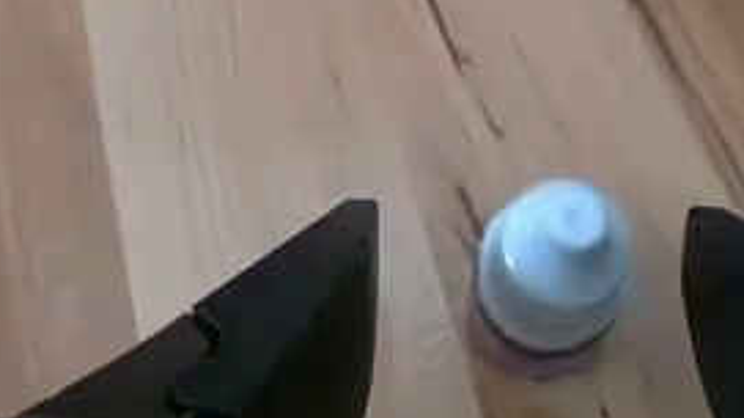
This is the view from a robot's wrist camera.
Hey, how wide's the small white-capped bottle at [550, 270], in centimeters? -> 1.7 cm
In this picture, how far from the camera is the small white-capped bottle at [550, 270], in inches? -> 3.4 in
